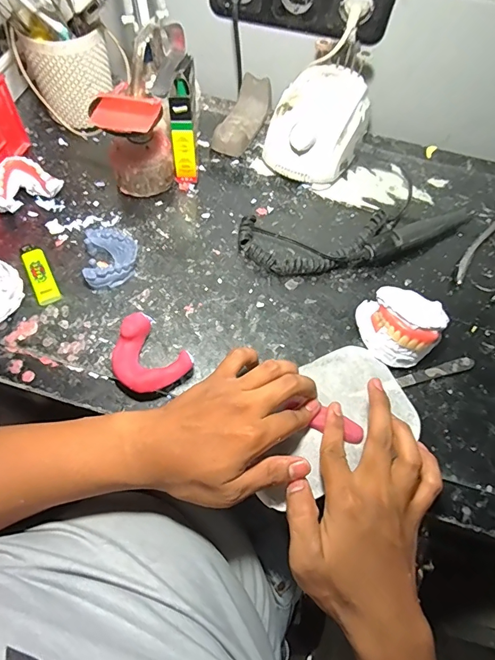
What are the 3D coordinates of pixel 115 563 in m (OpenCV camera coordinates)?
(-0.098, 0.173, 0.302)

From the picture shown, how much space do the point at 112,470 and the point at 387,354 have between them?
0.273m

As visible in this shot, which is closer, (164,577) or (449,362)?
(164,577)

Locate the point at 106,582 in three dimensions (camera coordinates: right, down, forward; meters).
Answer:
(-0.099, 0.177, 0.284)

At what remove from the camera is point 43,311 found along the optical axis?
42.4 cm

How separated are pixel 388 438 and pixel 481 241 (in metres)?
0.306

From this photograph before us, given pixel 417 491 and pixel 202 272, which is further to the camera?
pixel 202 272

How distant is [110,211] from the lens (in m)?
0.499

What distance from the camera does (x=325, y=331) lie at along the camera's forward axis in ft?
1.452

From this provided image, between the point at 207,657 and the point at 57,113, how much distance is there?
602 millimetres

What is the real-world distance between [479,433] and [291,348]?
193 millimetres

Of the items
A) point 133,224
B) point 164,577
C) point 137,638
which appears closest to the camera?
point 137,638

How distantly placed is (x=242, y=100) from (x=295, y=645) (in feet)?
2.546

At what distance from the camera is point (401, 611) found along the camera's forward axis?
29.4 cm

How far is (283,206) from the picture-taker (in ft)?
1.729

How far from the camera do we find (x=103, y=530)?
32.5cm

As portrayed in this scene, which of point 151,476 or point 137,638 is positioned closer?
point 137,638

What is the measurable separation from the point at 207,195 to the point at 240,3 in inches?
9.25

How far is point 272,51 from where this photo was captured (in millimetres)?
563

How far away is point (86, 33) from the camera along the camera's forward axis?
482 millimetres

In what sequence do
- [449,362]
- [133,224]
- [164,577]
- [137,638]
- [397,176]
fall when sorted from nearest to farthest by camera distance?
[137,638], [164,577], [449,362], [133,224], [397,176]

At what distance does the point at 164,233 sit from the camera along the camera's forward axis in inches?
19.27

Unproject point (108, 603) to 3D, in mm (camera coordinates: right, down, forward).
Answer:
(-94, 185, 274)
